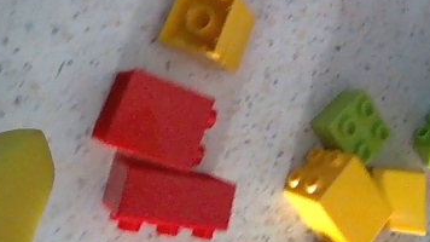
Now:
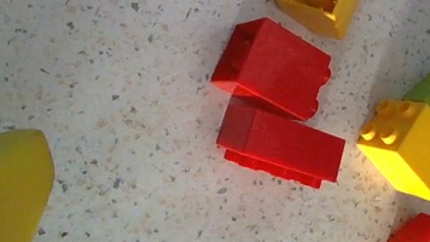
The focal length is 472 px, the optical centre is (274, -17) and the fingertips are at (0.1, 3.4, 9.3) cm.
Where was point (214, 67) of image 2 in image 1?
[95, 120]
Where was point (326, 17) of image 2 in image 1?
[209, 55]
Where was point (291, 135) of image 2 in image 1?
[176, 188]
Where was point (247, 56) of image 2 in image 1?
[117, 112]
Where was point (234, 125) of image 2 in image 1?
[118, 183]
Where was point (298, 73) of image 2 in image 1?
[178, 122]
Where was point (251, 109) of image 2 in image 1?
[130, 166]
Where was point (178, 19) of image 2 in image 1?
[49, 75]
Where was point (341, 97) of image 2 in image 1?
[243, 130]
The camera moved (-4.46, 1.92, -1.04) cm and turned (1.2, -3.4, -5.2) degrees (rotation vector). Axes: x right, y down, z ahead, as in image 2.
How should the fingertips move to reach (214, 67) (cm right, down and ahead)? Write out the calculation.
In image 1: (95, 120)
Lens distortion: small
Without the rotation = (95, 120) rotated by (-1.2, 3.4, 5.2) degrees = (114, 112)
Shift in x = 114 - 214 = -100 px
Pixels from centre = 114 - 274 = -160 px
Depth = (focal length * move right - pixels from centre * move ahead) / shift = (472 * (-4.46) - (-160) * (-1.04)) / (-100) = (-2105.12 - 166.4) / (-100) = -2271.52 / (-100) = 22.7 cm
Right of the camera = (x - centre x) * depth / focal length = (214 - 274) * 22.7 / 472 = -2.9 cm
Down from the camera = (y - centre y) * depth / focal length = (67 - (-17)) * 22.7 / 472 = 4.0 cm
From the fingertips = (right, down, depth) - fingertips = (-2.9, 4.0, 22.7) - (0.1, 3.4, 9.3) = (-3.0, 0.6, 13.4) cm
Would the fingertips close on that exact spot? no
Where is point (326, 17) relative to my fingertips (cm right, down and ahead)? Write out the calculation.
In image 1: (209, 55)
Lens distortion: small
Without the rotation = (209, 55) rotated by (-1.2, 3.4, 5.2) degrees = (230, 60)
Shift in x = 230 - 326 = -96 px
Pixels from centre = 230 - 274 = -44 px
Depth = (focal length * move right - pixels from centre * move ahead) / shift = (472 * (-4.46) - (-44) * (-1.04)) / (-96) = (-2105.12 - 45.76) / (-96) = -2150.88 / (-96) = 22.4 cm
Right of the camera = (x - centre x) * depth / focal length = (326 - 274) * 22.4 / 472 = 2.5 cm
Down from the camera = (y - centre y) * depth / focal length = (17 - (-17)) * 22.4 / 472 = 1.6 cm
From the fingertips = (right, down, depth) - fingertips = (2.5, 1.6, 22.4) - (0.1, 3.4, 9.3) = (2.4, -1.8, 13.1) cm
Would the fingertips close on that exact spot? no
